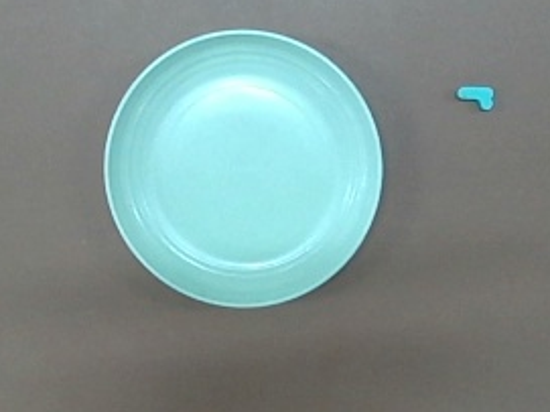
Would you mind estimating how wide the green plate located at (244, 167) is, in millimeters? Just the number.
197

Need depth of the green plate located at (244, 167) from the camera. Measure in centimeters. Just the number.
57.5

